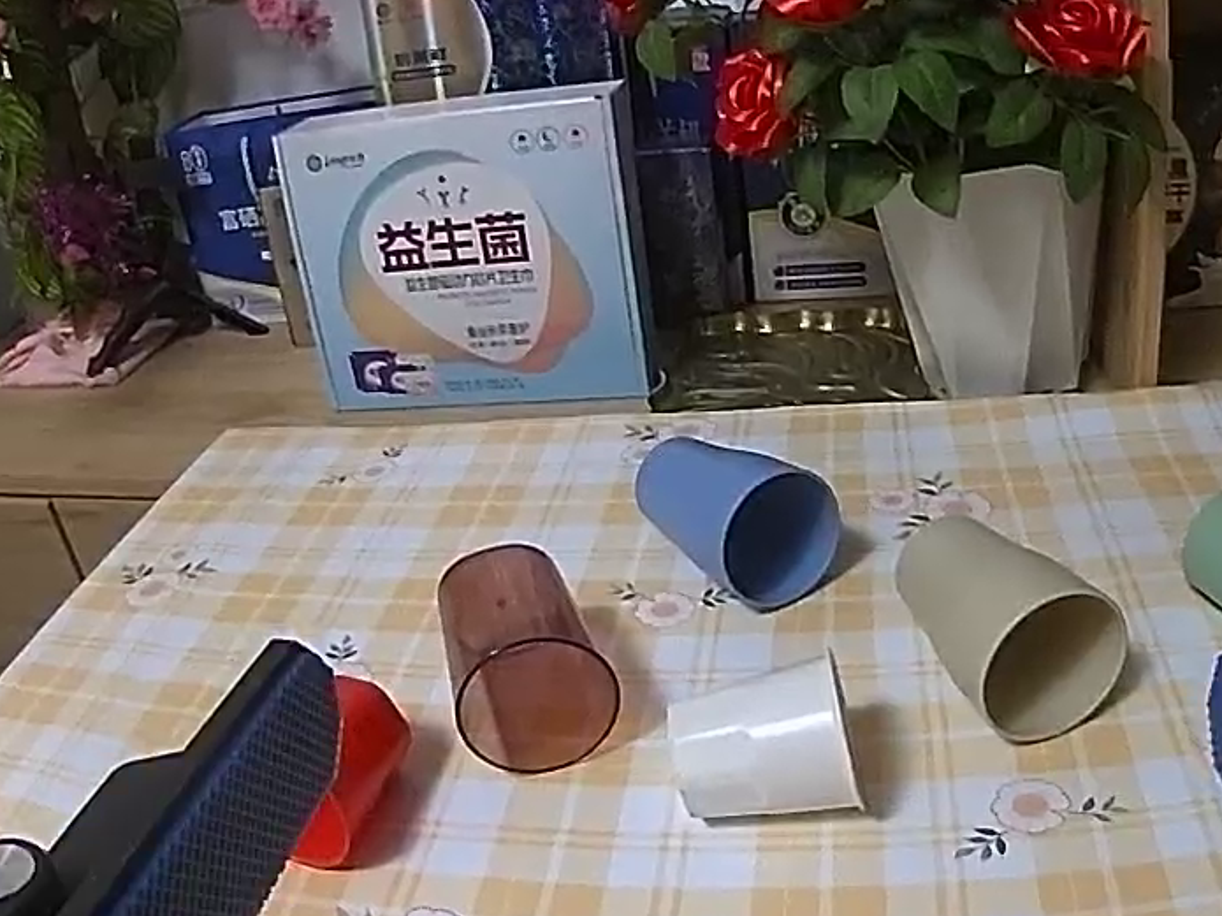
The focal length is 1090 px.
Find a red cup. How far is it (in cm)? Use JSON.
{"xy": [370, 730], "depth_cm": 39.4}
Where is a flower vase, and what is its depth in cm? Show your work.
Position in the image: (996, 285)
Edges: (897, 289), (1093, 275)
Span in pixels = √((1093 - 897)² + (289 - 275)²) = 196 px
Physical span ≈ 13.4 cm
Distance = focal length · physical span / span in pixels = 1090 · 13.4 / 196 = 74.5 cm
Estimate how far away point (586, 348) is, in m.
0.810
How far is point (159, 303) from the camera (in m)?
1.003
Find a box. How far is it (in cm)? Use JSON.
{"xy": [468, 238], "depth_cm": 77.9}
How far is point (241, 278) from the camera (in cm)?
100.9
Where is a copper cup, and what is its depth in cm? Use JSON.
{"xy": [535, 698], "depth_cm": 41.1}
